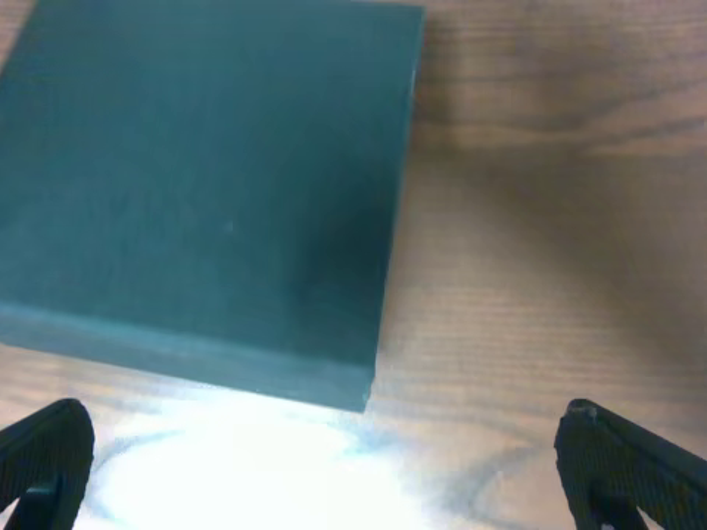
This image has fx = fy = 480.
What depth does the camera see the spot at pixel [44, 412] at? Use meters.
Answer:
0.081
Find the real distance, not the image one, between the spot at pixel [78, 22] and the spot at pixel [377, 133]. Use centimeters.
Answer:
16.6
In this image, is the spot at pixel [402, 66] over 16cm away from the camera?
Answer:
yes
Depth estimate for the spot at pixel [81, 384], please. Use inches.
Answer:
11.7
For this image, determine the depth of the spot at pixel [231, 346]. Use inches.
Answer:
7.0
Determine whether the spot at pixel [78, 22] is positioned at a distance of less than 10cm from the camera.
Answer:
no
